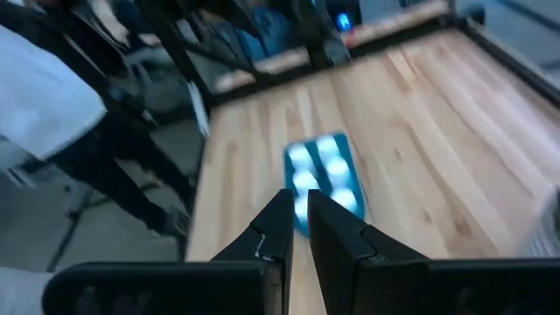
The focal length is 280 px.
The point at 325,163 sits 54.6 cm from the camera.
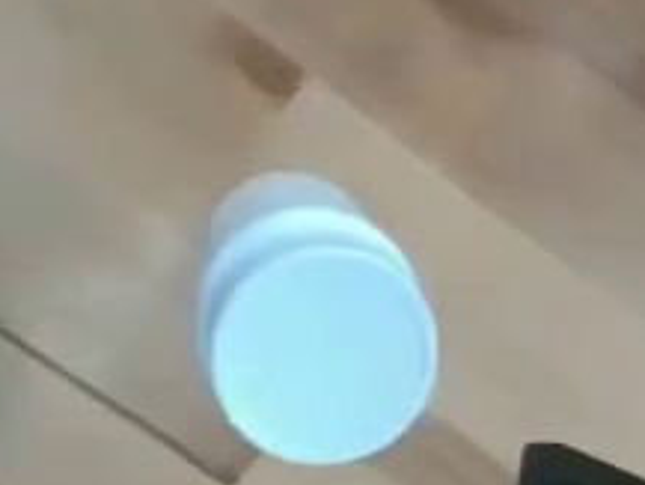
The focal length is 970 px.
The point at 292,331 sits 14.7 cm from the camera.
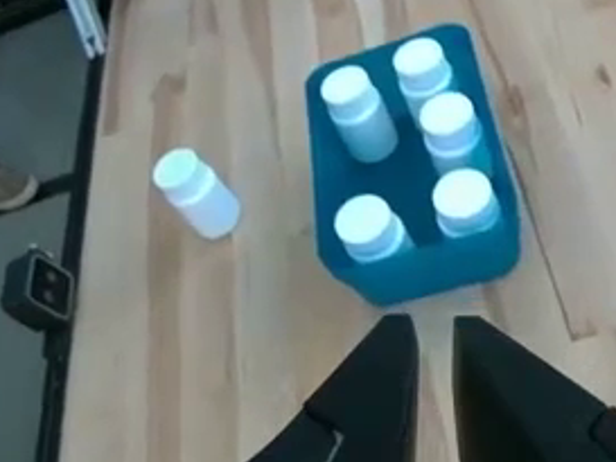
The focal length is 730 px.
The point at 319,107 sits 53.7 cm from the camera.
